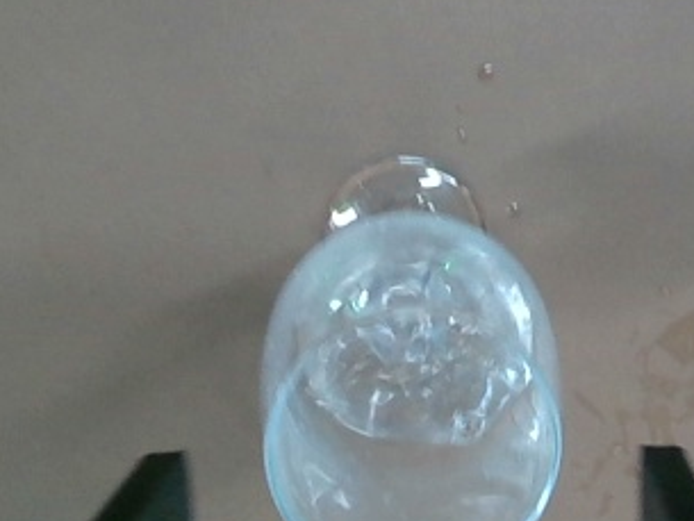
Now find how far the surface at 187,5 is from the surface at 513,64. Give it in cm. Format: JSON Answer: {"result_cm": 13.6}
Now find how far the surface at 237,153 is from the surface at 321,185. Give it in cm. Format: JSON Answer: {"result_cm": 3.7}
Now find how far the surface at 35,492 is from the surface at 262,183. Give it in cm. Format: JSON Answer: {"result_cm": 17.0}
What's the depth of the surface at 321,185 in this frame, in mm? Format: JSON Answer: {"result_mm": 377}
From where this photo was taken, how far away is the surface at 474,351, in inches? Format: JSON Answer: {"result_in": 9.0}
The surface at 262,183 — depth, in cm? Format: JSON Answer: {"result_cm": 37.8}
